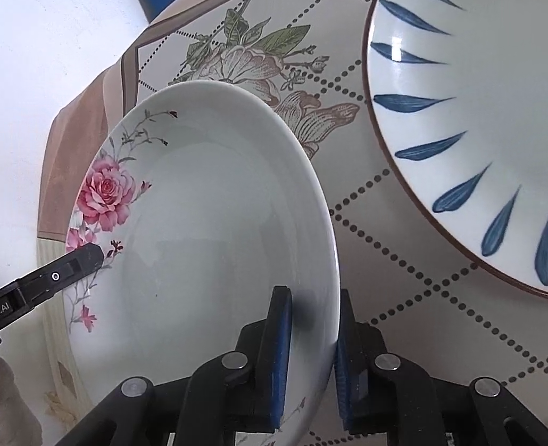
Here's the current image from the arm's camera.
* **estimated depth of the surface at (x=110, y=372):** 183 millimeters
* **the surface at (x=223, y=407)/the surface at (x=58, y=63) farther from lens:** the surface at (x=58, y=63)
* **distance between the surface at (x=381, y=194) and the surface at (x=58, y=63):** 657 millimeters
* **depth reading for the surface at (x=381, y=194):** 144 millimeters
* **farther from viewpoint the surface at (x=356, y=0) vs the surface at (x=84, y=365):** the surface at (x=84, y=365)
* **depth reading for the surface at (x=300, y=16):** 172 millimeters
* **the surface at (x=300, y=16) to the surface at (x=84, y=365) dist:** 263 millimeters
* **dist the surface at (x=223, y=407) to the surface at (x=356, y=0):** 195 millimeters
